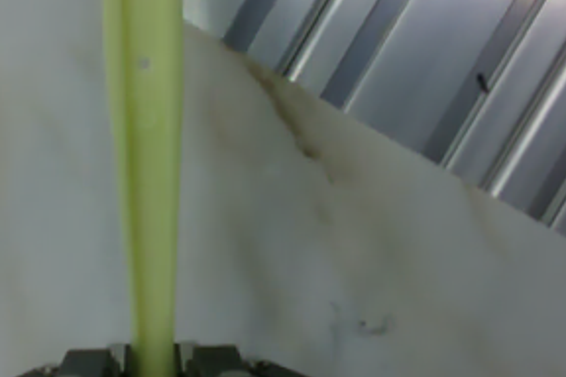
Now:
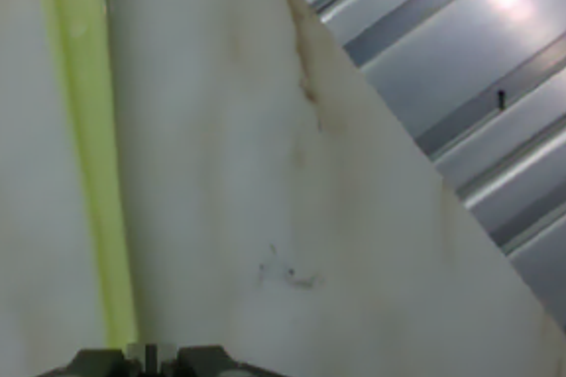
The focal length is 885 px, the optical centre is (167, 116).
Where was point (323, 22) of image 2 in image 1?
[293, 81]
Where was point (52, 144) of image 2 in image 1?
[95, 291]
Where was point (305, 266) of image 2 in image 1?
[372, 309]
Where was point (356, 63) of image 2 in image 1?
[339, 106]
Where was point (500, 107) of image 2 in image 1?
[484, 90]
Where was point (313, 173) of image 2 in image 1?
[343, 221]
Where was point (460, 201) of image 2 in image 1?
[486, 192]
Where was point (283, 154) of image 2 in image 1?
[308, 214]
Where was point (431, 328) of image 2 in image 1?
[512, 320]
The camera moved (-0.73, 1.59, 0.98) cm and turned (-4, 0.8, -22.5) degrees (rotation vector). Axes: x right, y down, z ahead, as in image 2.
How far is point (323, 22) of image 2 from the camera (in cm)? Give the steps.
Same point in image 1: (293, 81)
Lens distortion: small
With the camera's turn undone = (293, 81) rotated by (4, -0.8, 22.5) degrees = (297, 69)
Disparity in y = 69 − 22 = 47 px
Pixels from centre = 69 − 116 = -47 px
Depth = (focal length × move down − pixels from centre × move ahead) ÷ disparity = (885 × 1.59 − (-47) × 0.98) ÷ 47 = (1407.15 − (-46.06)) ÷ 47 = 1453.21 ÷ 47 = 30.9 cm
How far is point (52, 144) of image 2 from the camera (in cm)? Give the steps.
Same point in image 1: (95, 291)
Lens distortion: small
With the camera's turn undone = (95, 291) rotated by (4, -0.8, 22.5) degrees = (35, 187)
Disparity in y = 187 − 144 = 43 px
Pixels from centre = 187 − 116 = 71 px
Depth = (focal length × move down − pixels from centre × move ahead) ÷ disparity = (885 × 1.59 − 71 × 0.98) ÷ 43 = (1407.15 − 69.58) ÷ 43 = 1337.57 ÷ 43 = 31.1 cm
